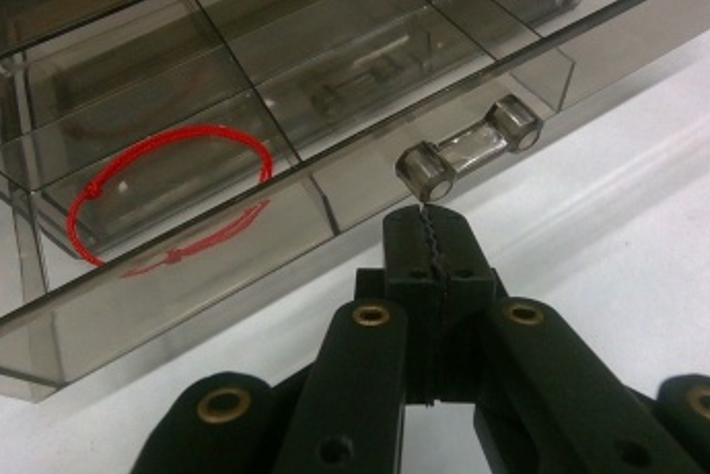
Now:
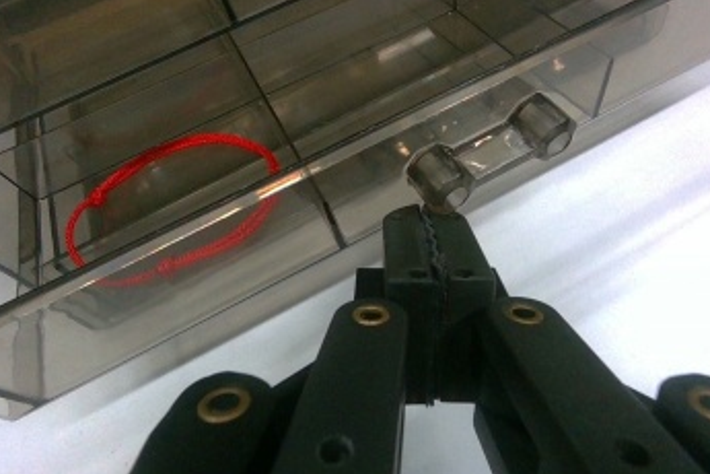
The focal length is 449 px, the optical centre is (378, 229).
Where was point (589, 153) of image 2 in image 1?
hidden
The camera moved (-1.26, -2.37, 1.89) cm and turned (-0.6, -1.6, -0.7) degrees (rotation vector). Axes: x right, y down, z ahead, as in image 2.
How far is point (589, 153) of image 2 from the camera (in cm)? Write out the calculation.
Match in image 1: hidden, so can't triangulate
Estimated depth ≈ 15.4 cm
